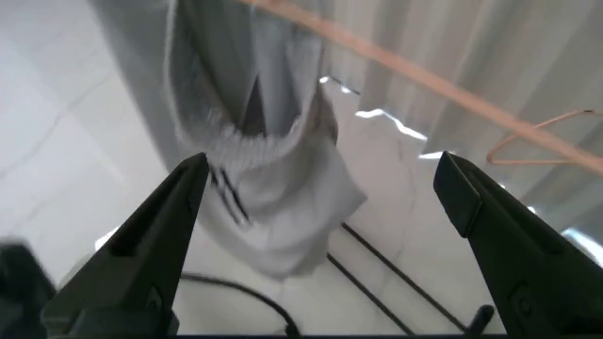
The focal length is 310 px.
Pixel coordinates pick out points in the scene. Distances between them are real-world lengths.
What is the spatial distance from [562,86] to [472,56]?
11.06 inches

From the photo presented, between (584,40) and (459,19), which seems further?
(459,19)

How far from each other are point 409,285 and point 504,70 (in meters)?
0.814

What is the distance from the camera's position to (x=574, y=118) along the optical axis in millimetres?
931

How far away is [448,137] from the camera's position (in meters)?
1.338

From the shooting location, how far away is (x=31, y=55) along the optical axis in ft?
6.256

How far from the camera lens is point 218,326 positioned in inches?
40.63

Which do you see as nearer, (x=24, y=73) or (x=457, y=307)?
(x=457, y=307)

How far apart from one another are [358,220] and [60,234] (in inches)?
47.24

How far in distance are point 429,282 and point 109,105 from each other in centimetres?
176.1

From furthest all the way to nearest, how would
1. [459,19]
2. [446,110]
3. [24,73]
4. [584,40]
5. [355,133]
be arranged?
[24,73]
[355,133]
[446,110]
[459,19]
[584,40]

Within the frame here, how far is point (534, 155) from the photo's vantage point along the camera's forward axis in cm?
109.9

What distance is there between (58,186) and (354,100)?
4.815 feet

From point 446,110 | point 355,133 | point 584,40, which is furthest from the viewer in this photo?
point 355,133

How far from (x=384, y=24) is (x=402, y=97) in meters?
0.351

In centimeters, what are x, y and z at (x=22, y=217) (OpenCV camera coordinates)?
(-115.7, 19.4, 126.3)

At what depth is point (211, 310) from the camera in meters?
1.057

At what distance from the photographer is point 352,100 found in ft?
5.369

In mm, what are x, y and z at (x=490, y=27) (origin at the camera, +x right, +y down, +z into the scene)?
(613, -458, 966)

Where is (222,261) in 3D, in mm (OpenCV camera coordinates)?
(-287, 342, 1151)

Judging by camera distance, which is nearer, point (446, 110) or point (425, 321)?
point (425, 321)

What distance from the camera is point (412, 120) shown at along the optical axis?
4.815 ft

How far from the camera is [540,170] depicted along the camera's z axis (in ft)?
3.549
